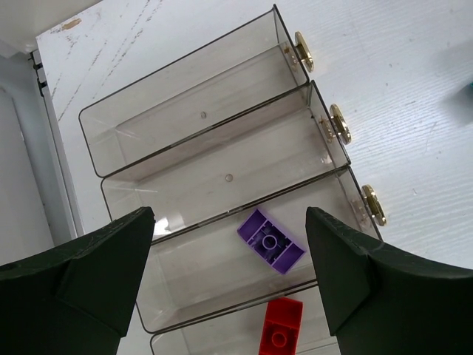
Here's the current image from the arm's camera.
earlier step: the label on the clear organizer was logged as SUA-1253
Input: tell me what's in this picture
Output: a black gripper is over a clear organizer with gold knobs, with a purple brick and a red brick in separate compartments, on a light marble-look surface.
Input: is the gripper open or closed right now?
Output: it's open
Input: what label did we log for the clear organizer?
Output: the label logged for the organizer was SUA-1253.
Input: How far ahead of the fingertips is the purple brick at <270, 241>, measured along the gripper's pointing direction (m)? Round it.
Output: 0.05 metres
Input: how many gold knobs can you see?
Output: three gold knobs
